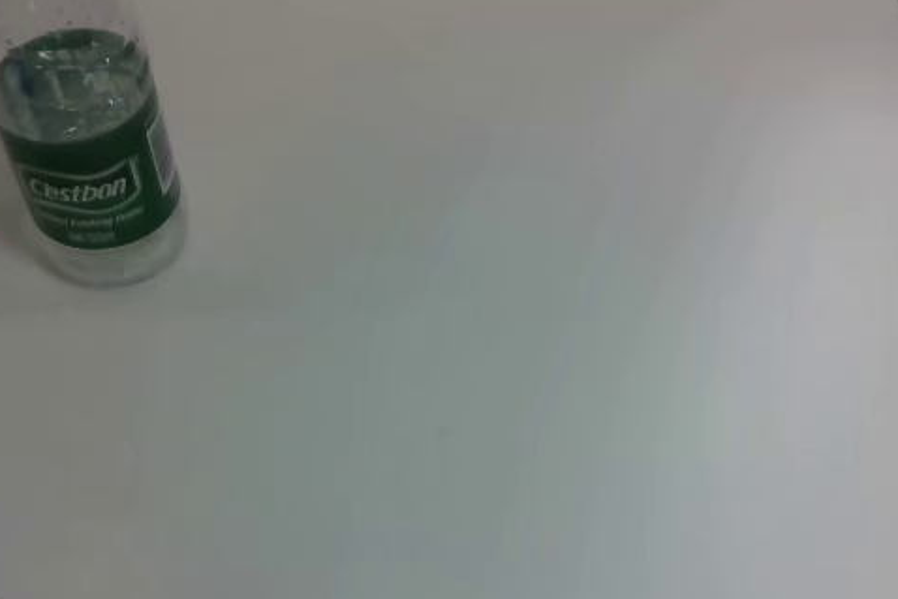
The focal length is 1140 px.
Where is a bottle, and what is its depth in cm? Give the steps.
Position in the image: (51, 36)
Edges: (1, 135), (154, 88)
Apparent span = √((154 - 1)² + (135 - 88)²) = 160 px
Real span ≈ 5.2 cm
Depth = focal length · real span / apparent span = 1140 · 5.2 / 160 = 37.0 cm
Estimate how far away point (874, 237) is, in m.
0.503
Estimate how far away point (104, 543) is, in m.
0.371
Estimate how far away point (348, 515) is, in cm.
38.8
